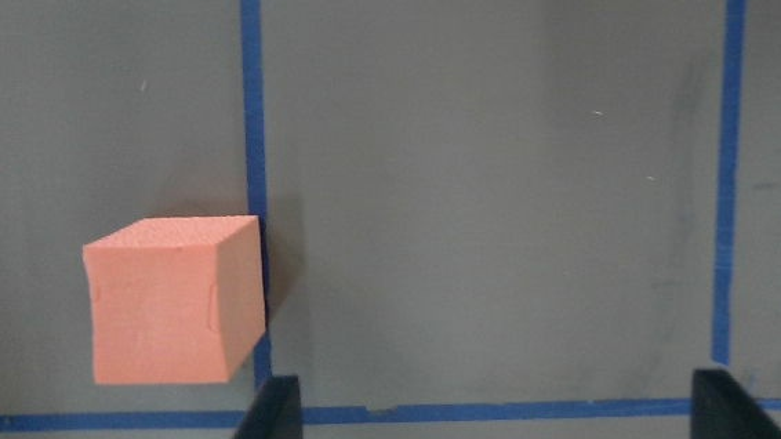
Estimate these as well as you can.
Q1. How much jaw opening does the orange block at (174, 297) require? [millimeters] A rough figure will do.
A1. 80

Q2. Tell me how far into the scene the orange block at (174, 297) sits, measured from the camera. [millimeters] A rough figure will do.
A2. 274

